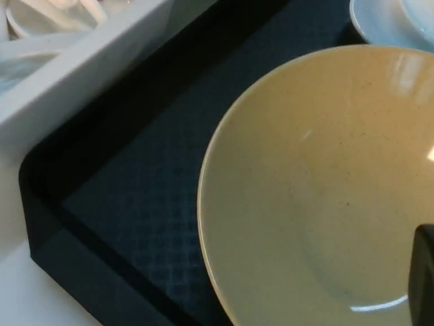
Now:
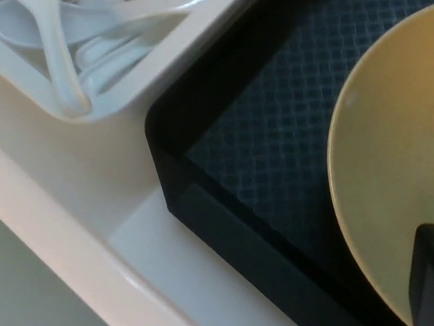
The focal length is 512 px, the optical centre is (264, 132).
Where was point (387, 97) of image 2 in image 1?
[269, 141]
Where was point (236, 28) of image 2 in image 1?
[129, 78]
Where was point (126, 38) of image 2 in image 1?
[5, 79]
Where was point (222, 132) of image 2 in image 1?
[106, 180]
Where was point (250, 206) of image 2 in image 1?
[129, 258]
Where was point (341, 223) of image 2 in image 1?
[207, 260]
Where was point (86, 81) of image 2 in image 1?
out of view
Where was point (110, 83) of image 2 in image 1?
out of view
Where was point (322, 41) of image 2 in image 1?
[217, 95]
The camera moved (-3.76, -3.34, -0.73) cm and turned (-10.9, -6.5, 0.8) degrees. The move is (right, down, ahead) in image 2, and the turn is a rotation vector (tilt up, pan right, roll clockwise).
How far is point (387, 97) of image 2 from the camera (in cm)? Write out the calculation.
Match in image 1: (269, 141)
Lens distortion: small
Without the rotation = (269, 141) rotated by (10.9, 6.5, -0.8) degrees = (328, 42)
Shift in x = 328 - 387 = -59 px
Pixels from centre = 328 - 264 = 64 px
Depth = (focal length × move right - pixels from centre × move ahead) / shift = (512 × (-3.76) - 64 × (-0.73)) / (-59) = (-1925.12 - (-46.72)) / (-59) = -1878.4 / (-59) = 31.8 cm
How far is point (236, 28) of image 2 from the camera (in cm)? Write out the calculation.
Match in image 1: (129, 78)
Lens distortion: small
Without the rotation = (129, 78) rotated by (10.9, 6.5, -0.8) degrees = (184, -20)
Shift in x = 184 - 236 = -52 px
Pixels from centre = 184 - 264 = -80 px
Depth = (focal length × move right - pixels from centre × move ahead) / shift = (512 × (-3.76) - (-80) × (-0.73)) / (-52) = (-1925.12 - 58.4) / (-52) = -1983.52 / (-52) = 38.1 cm
